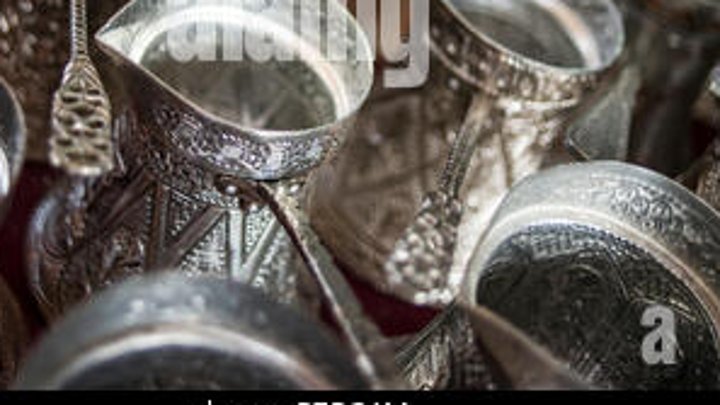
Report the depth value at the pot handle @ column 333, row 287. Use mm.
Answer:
It's roughly 339 millimetres from the lens.
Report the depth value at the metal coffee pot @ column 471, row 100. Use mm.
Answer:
It's roughly 426 millimetres from the lens.
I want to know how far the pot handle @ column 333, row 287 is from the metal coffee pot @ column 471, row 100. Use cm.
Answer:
That's roughly 10.4 centimetres.
